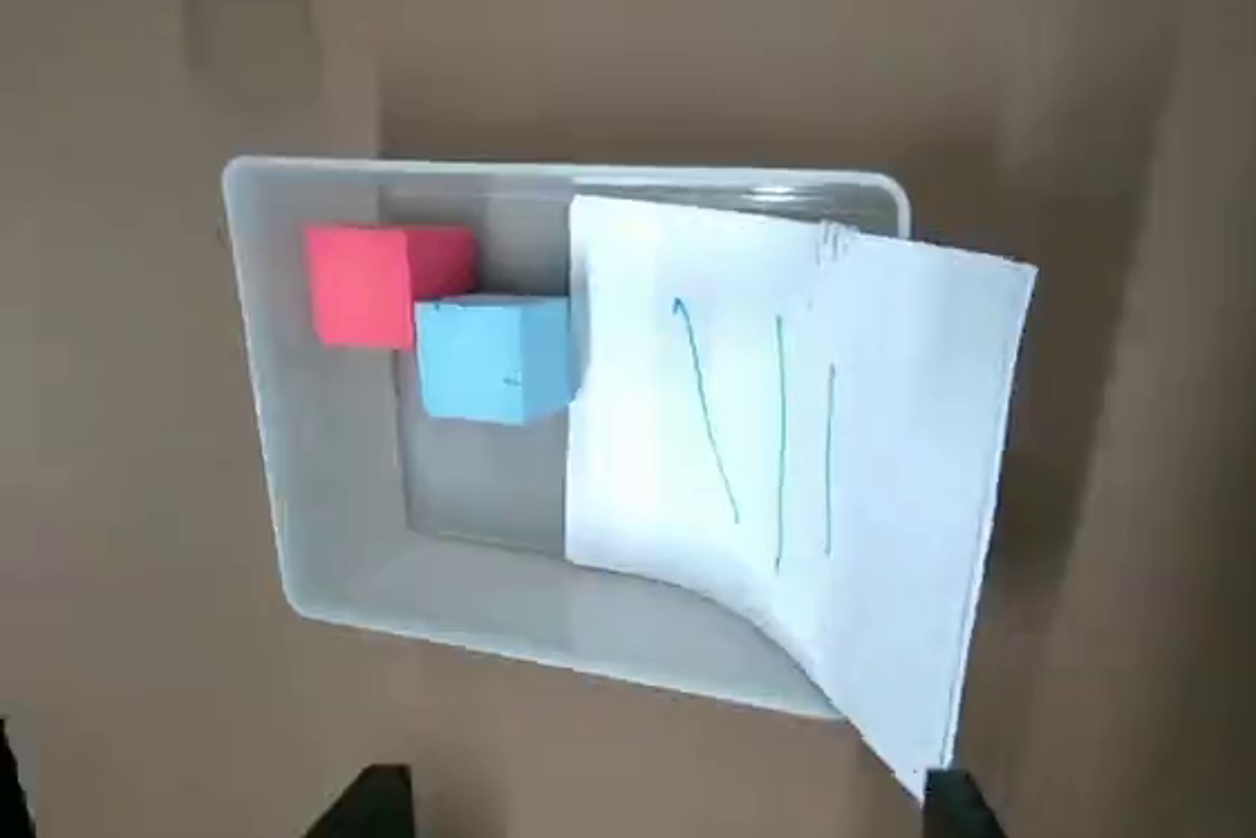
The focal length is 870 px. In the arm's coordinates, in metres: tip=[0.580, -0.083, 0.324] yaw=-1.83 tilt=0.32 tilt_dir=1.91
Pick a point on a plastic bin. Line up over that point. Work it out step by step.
Plastic bin: pixel (339, 489)
Going straight down, the gripper lands at: (859, 450)
Error right in the image ≈ -0.301 m
Error up in the image ≈ -0.049 m
Image right, in the arm's axes = (cos(yaw), sin(yaw)) = (cos(-1.83), sin(-1.83)) = (-0.256, -0.967)
Image up, in the arm's axes = (-sin(yaw), cos(yaw)) = (0.967, -0.256)
Move = error right · image right + error up · image up = -0.301 · (-0.256, -0.967) + (-0.049) · (0.967, -0.256) = (0.030, 0.304) m
Target = tip + move = (0.580, -0.083) + (0.030, 0.304) = (0.610, 0.221) m
Distance to move = √(0.030² + 0.304²) = 0.305 m
Lined up to begin with (within 0.02 m)? 0.305 ≥ 0.02, so no
